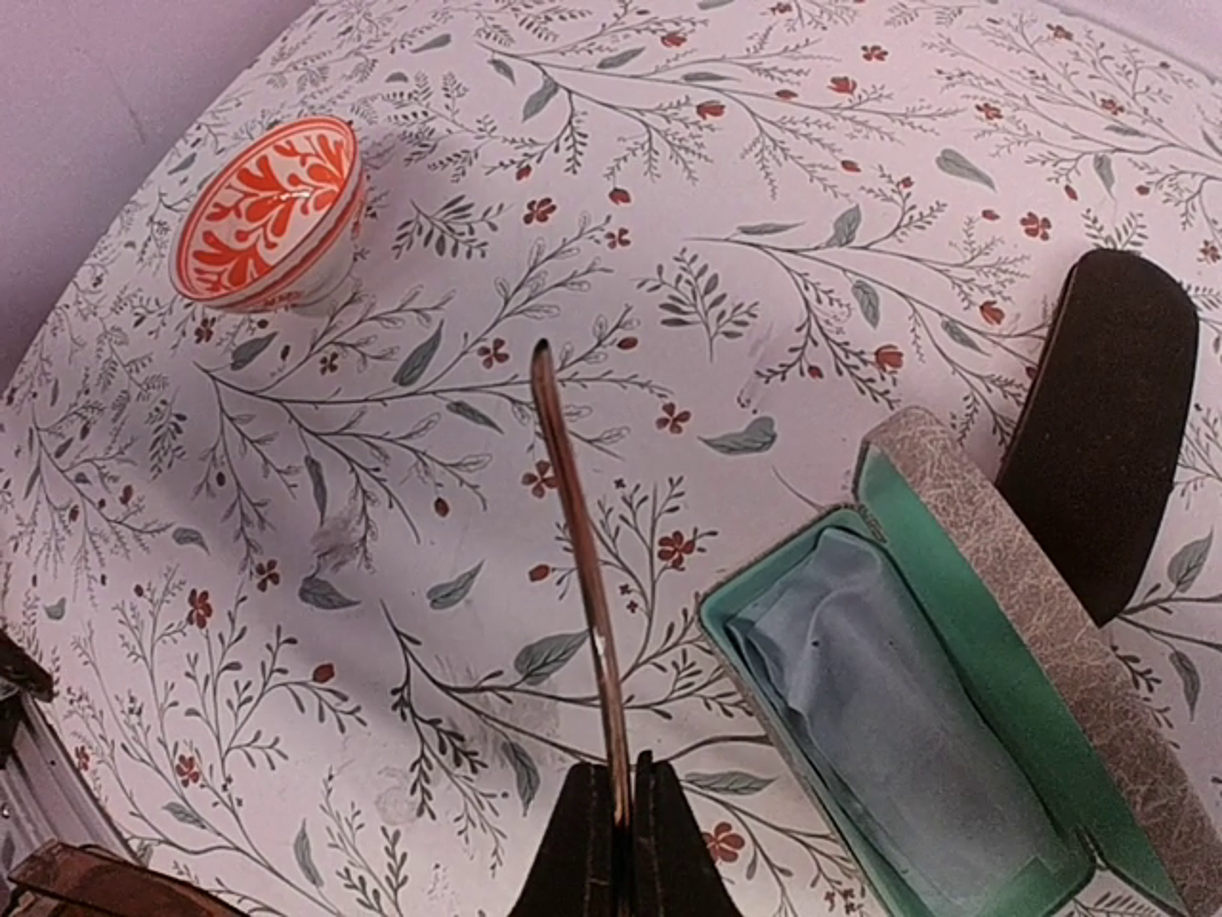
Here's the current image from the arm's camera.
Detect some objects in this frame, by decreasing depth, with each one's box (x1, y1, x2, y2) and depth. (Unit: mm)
- orange and white bowl: [170, 117, 365, 311], 312 mm
- gray cloth: [727, 529, 1067, 917], 193 mm
- brown object: [997, 250, 1199, 627], 170 mm
- green box: [701, 409, 1222, 917], 120 mm

